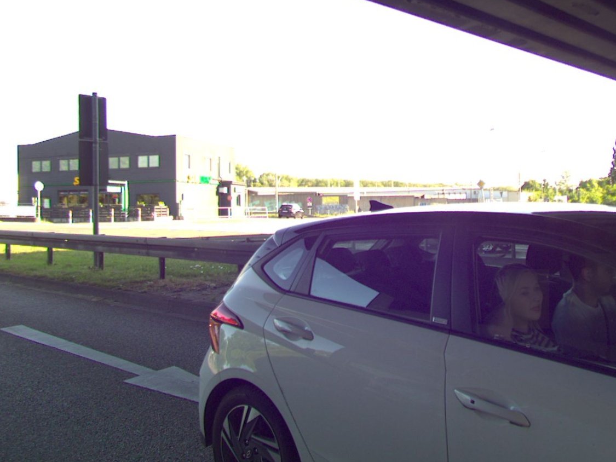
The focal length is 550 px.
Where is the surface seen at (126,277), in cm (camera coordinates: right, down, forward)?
(-311, 75, 977)

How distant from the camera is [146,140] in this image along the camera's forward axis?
163 ft

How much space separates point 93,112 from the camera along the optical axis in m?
11.4

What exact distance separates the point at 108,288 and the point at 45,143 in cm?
5071

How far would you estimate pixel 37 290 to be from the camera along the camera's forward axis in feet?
32.1

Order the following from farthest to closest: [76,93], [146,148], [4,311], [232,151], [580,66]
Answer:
[232,151] > [146,148] > [580,66] > [76,93] > [4,311]

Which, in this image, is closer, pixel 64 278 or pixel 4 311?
pixel 4 311

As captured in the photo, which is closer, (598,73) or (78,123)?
(78,123)

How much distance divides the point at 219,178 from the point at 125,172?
355 inches

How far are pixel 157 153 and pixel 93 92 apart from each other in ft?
128

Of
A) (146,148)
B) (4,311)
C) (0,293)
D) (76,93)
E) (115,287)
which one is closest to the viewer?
(4,311)

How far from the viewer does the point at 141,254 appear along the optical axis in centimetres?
912

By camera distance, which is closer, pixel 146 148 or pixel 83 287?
pixel 83 287

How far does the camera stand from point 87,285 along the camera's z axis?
9.26 meters

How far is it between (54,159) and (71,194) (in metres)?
5.53

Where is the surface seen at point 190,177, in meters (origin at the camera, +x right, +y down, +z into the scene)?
(-10.56, -4.82, 50.41)

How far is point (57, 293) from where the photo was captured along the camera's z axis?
9.42 meters

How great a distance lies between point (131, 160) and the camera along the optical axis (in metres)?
50.2

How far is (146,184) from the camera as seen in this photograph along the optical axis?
163 ft

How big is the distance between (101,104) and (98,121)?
15.9 inches

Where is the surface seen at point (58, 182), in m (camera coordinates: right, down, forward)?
(-23.45, -4.60, 53.57)

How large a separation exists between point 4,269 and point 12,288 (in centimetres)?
172

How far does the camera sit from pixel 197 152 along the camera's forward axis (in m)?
51.9
